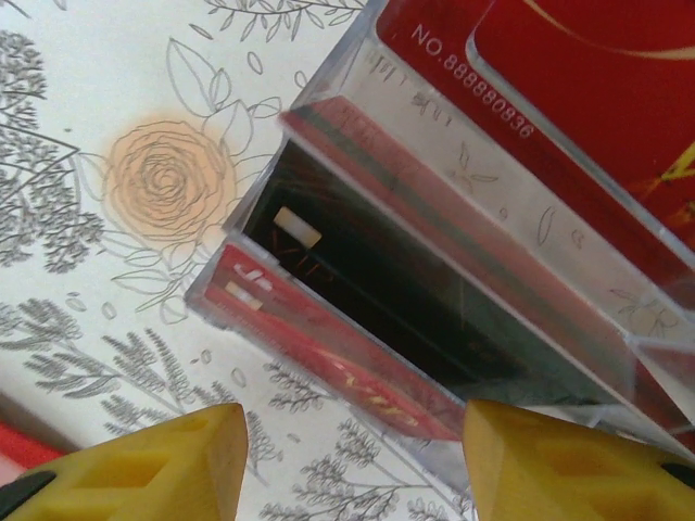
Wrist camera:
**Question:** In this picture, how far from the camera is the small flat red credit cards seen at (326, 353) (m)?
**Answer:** 0.121

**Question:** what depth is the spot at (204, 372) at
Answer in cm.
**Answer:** 14.4

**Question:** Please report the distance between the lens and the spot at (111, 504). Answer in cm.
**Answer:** 5.9

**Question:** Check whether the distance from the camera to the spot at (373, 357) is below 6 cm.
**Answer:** no

